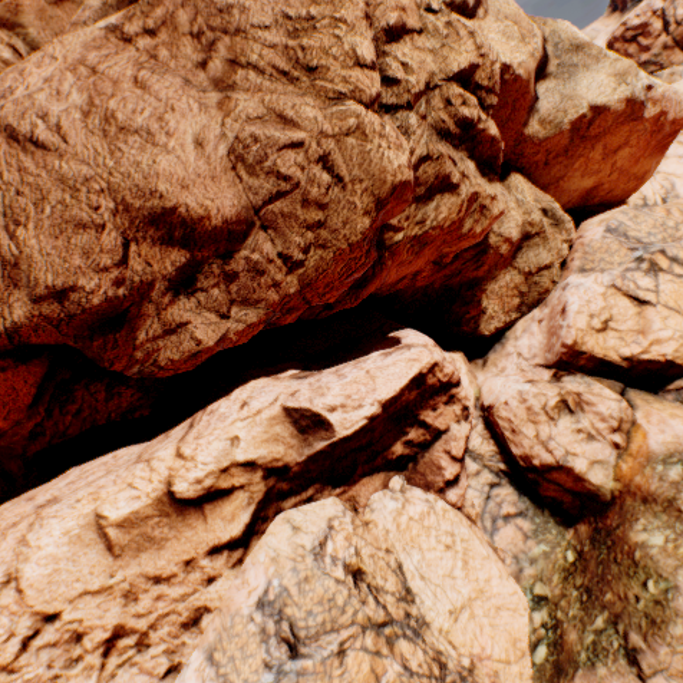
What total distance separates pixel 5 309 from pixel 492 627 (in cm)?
1368

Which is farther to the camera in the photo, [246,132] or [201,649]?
[201,649]

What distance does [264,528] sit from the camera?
36.4 feet

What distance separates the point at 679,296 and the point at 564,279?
11.4 feet

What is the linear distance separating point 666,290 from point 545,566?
8.76m

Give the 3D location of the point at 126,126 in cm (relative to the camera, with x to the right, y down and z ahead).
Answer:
(-412, -417, 879)

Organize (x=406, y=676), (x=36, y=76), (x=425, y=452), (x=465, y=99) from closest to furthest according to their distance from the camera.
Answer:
(x=36, y=76)
(x=406, y=676)
(x=465, y=99)
(x=425, y=452)

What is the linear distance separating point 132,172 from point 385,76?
6.08 metres

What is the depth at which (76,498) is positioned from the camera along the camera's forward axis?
9.95m

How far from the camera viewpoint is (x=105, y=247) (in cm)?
902

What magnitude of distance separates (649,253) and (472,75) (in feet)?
25.2

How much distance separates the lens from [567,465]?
12.7 m

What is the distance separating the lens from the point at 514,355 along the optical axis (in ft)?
51.8

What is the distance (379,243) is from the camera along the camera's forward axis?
1199cm

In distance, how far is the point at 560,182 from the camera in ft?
53.8

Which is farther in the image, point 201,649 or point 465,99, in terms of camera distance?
point 465,99

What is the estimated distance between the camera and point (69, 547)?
9.24 meters

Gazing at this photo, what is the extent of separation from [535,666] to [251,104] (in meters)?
15.0

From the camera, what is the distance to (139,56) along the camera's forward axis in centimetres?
931

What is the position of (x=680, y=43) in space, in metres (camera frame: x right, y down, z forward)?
(56.00, -49.13, 69.28)

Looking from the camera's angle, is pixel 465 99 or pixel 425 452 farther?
pixel 425 452

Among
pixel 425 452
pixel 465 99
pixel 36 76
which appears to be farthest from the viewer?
pixel 425 452

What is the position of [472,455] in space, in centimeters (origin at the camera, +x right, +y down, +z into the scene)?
(432, 366, 1510)
